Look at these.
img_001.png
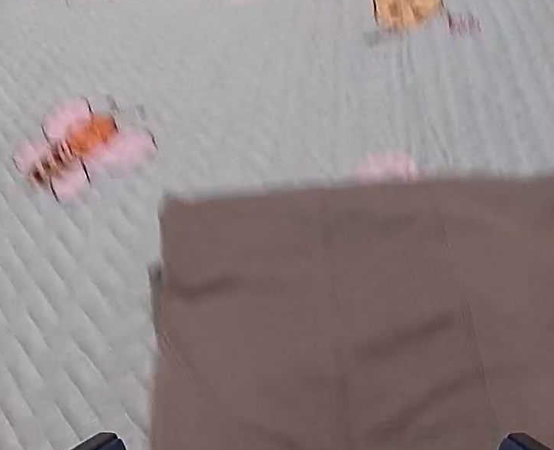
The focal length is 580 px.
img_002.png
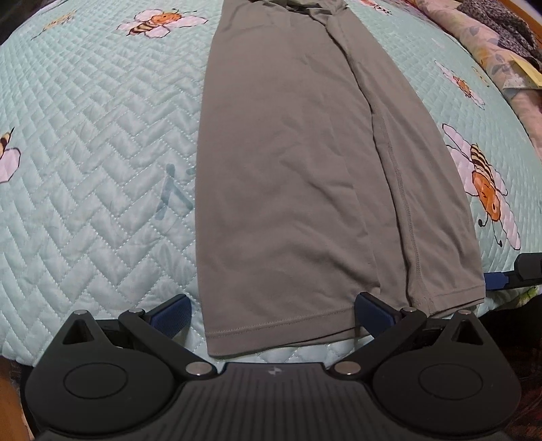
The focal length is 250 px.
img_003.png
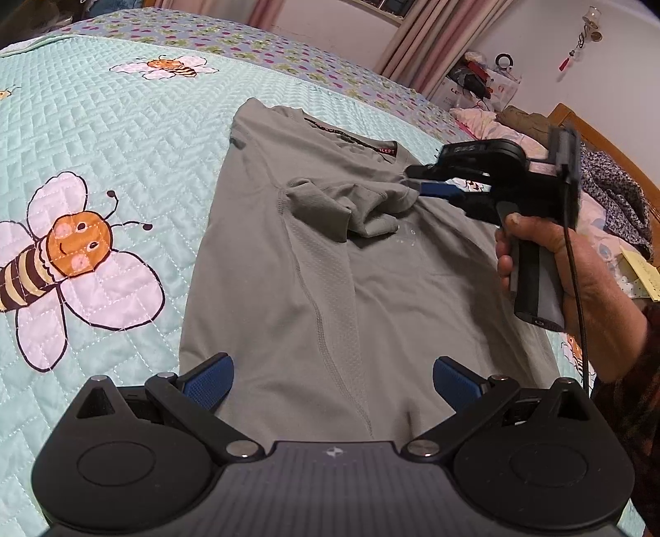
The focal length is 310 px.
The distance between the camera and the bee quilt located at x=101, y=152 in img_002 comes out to 150 mm.
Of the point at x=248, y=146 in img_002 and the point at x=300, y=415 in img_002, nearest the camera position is the point at x=300, y=415 in img_002.
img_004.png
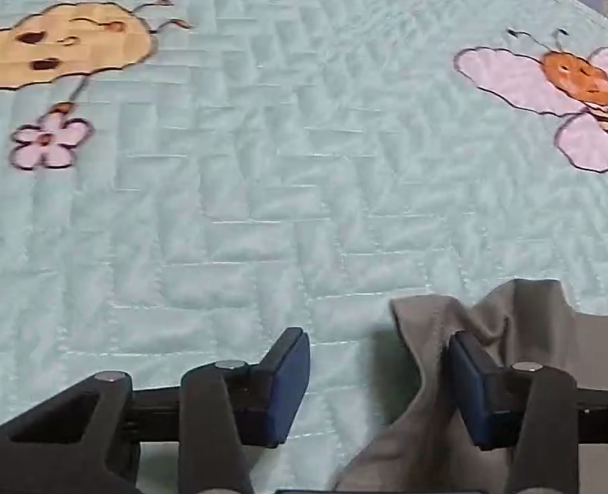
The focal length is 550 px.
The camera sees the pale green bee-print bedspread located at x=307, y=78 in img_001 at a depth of 477 mm.
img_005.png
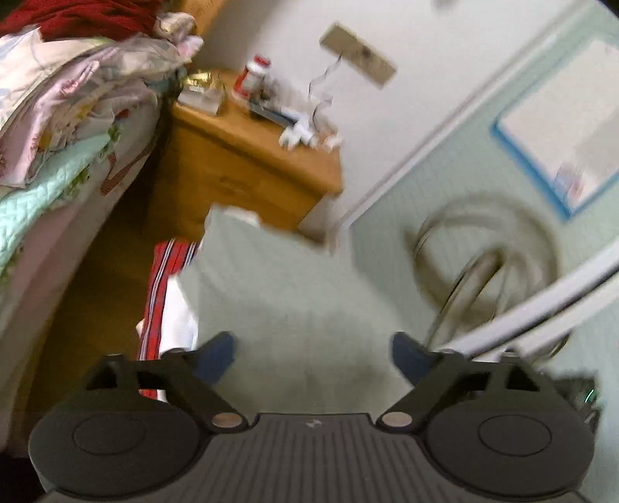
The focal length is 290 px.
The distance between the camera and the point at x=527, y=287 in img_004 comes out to 180 mm.
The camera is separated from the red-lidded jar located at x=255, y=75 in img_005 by 584 mm.
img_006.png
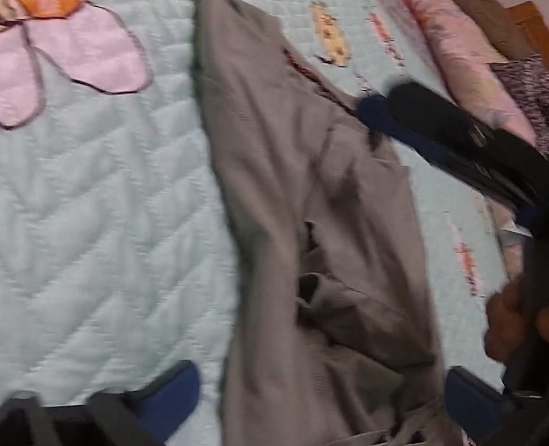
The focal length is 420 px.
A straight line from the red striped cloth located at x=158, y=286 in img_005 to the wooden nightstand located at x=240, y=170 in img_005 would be 454 mm long.
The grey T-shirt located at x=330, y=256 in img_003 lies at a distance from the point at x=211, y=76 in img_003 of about 380 mm.
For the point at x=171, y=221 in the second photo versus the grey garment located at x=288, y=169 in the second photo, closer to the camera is the point at x=171, y=221 in the second photo.
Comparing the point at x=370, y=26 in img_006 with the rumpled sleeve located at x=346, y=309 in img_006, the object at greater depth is the point at x=370, y=26 in img_006.
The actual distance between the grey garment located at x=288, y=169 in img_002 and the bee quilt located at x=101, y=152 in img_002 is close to 140 mm.
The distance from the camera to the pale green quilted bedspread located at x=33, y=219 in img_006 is 112 mm.
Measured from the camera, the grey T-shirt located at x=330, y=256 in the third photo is 213 mm away.
